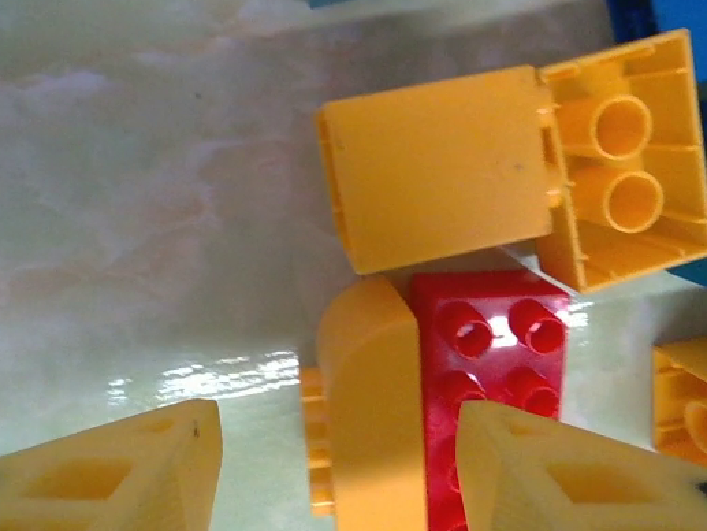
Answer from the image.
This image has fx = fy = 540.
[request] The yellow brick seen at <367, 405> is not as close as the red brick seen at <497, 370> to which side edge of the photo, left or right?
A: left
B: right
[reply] B
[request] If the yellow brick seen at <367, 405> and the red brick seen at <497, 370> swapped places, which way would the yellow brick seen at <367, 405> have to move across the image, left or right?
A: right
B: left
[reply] A
